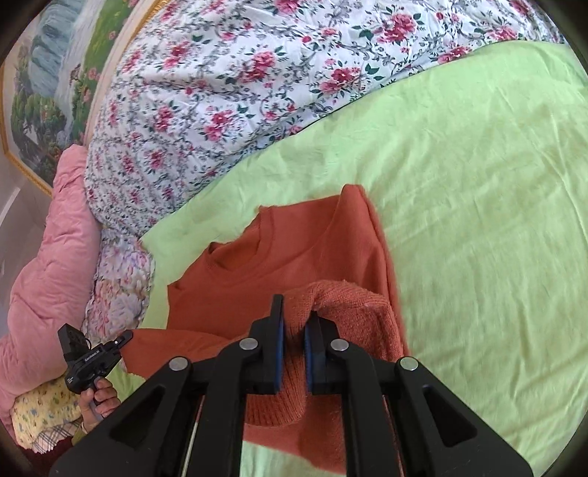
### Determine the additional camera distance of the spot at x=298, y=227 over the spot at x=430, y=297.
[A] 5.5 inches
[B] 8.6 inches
A

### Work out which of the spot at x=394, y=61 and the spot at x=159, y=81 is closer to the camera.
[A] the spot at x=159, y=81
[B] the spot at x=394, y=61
B

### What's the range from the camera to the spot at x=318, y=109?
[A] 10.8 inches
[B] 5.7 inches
A

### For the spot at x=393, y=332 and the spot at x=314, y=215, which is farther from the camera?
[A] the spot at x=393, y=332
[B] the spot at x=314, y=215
B

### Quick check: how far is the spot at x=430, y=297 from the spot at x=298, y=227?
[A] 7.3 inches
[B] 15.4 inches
A

